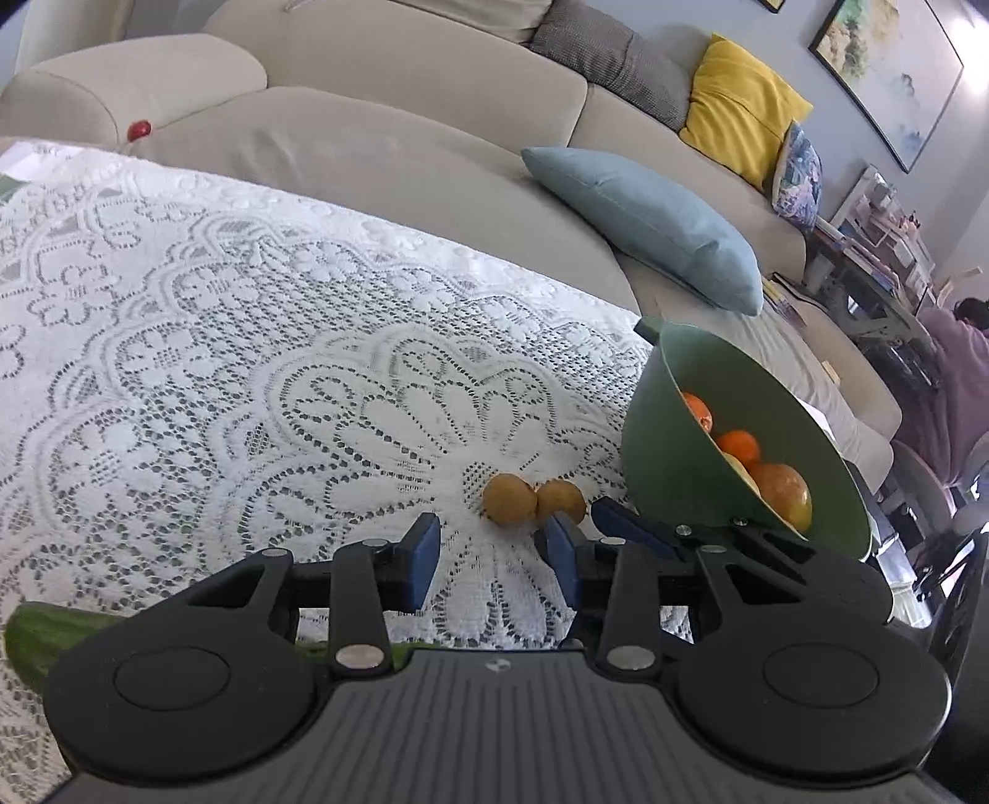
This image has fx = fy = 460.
[request] A person stands in front of the camera, facing it. Which of their hands, right or left, is farther from the green bowl at [678, 475]?
[reply] Right.
[request] If I push the blue cushion at [647, 216] from its right side, will it move toward the centre or away from the centre of the photo?
[reply] Toward the centre.
[request] The blue cushion at [647, 216] is bigger than the small round fruit at [510, 498] in real life: true or false?
[reply] True.
[request] Comparing the blue cushion at [647, 216] with the small round fruit at [510, 498], is it an error to call the blue cushion at [647, 216] the smaller one?
[reply] Yes.
